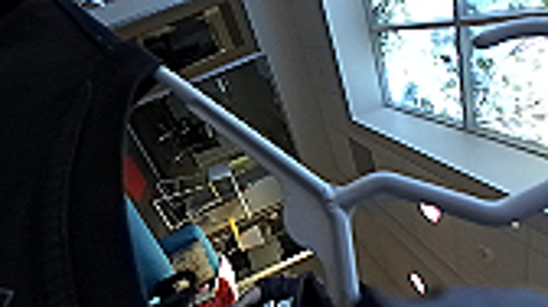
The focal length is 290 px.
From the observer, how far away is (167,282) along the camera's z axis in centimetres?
124.7
